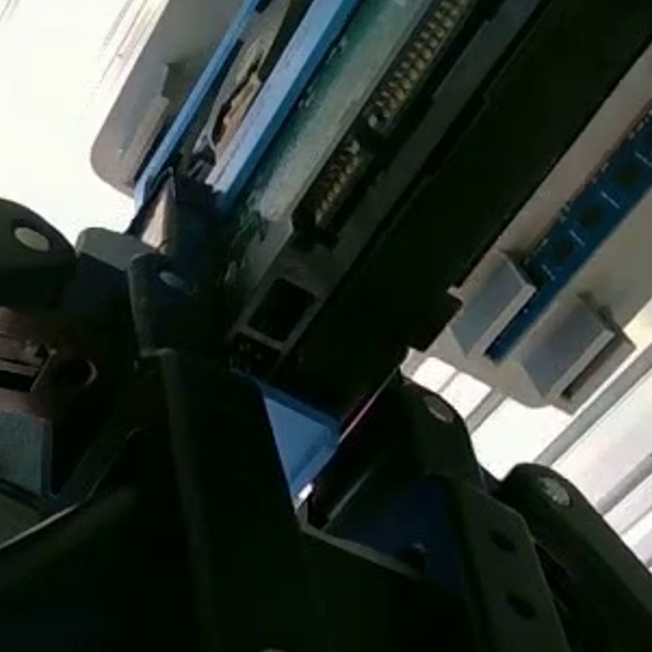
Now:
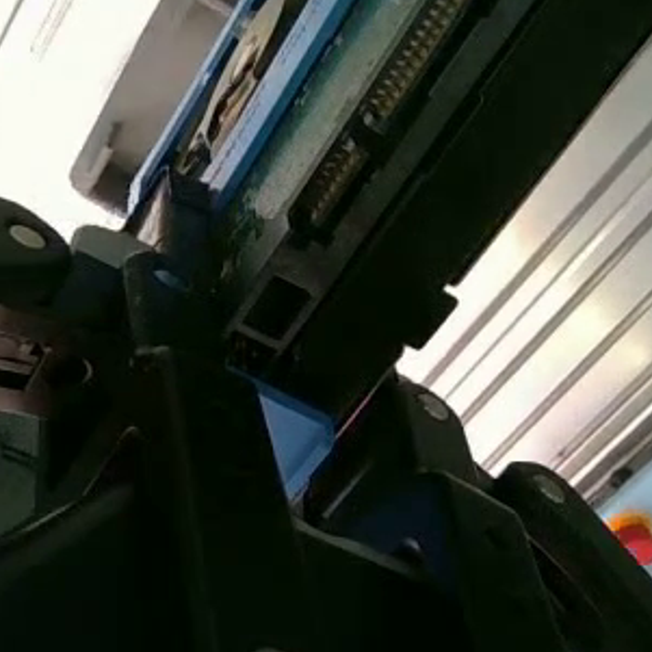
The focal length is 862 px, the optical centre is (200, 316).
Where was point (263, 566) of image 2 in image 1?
on the gripper
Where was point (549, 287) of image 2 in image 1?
out of view
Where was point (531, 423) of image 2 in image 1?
out of view
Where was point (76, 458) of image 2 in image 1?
on the gripper
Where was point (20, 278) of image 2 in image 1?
on the gripper
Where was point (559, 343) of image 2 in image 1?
out of view
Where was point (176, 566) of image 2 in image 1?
on the gripper
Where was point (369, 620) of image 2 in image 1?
on the gripper
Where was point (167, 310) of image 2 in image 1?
on the gripper
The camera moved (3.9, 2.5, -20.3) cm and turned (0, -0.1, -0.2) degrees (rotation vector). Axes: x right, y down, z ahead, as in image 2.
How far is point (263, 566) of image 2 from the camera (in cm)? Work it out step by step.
Same point in image 1: it moves with the camera, so can't triangulate
Estimated depth ≈ 7.8 cm
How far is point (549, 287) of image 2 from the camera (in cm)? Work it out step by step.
Same point in image 1: out of view, so can't triangulate
Estimated depth ≈ 53.8 cm
